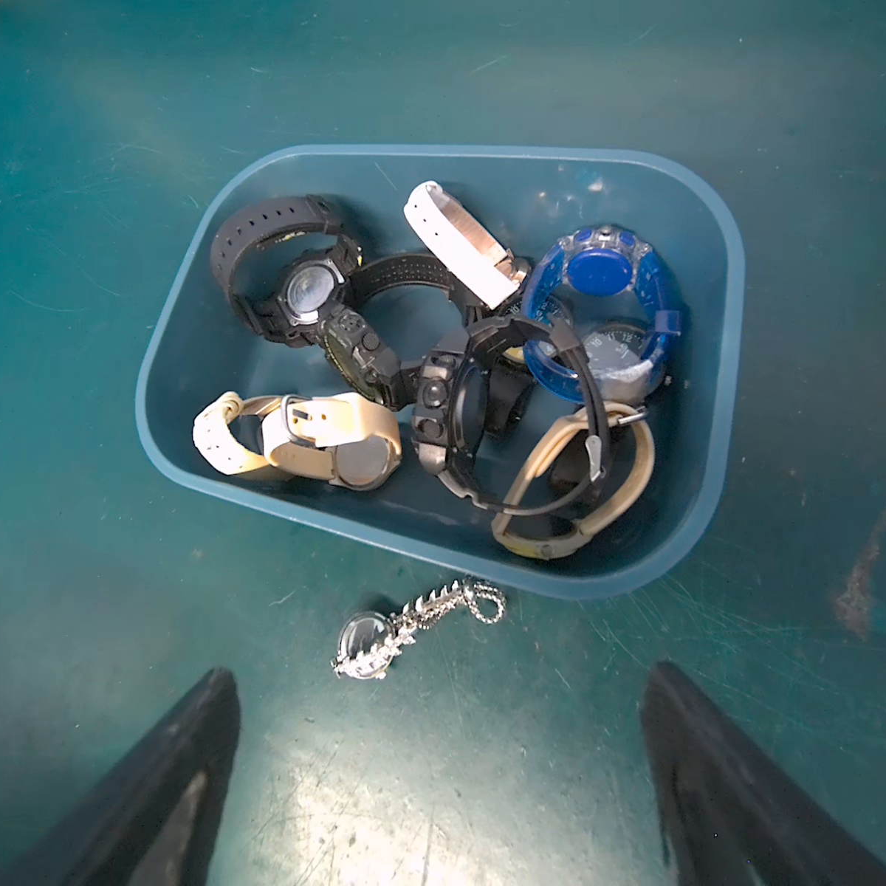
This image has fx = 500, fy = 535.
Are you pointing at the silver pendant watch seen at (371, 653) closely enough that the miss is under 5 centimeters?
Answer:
no
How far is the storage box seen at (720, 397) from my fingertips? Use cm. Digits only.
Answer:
13.7
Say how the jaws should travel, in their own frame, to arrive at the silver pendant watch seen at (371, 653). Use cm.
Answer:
2.4 to the left, 8.9 down, 8.9 forward
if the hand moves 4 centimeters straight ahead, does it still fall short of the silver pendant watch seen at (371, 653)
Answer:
yes
